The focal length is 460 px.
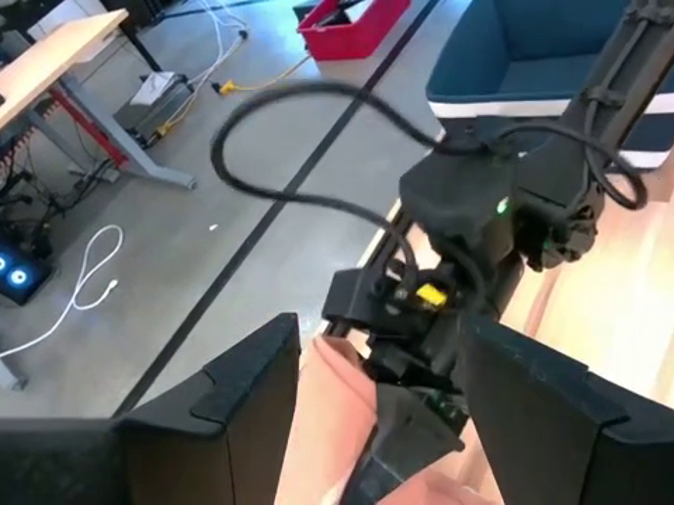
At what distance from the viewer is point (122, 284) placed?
2.24 meters

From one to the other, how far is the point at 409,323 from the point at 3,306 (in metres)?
3.07

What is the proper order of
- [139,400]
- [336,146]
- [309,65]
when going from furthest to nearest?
[309,65], [336,146], [139,400]

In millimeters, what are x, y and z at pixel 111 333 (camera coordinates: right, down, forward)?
(-1035, 371, 2044)

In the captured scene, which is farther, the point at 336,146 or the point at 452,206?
the point at 336,146

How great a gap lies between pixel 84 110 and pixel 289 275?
59.46 inches

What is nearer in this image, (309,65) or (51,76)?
(51,76)

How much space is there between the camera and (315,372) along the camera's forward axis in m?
0.28

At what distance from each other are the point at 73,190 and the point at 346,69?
2.06 meters

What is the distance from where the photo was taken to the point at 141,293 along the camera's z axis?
2.14 metres

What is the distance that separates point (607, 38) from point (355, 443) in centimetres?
74.3

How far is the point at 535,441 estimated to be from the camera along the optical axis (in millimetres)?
72

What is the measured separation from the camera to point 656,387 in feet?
1.34

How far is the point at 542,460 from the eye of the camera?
0.229 ft

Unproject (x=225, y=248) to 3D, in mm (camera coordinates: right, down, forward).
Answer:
(-517, -16, 2086)

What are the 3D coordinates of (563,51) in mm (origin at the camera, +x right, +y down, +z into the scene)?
(373, -332, 757)

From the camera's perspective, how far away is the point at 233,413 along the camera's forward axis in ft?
0.20

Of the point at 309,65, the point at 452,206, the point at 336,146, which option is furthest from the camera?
the point at 309,65

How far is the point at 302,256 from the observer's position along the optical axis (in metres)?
1.87

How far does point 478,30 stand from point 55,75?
189.5 cm

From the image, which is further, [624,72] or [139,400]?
[139,400]

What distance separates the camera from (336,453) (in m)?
0.27

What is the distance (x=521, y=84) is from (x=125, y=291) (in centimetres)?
201.5
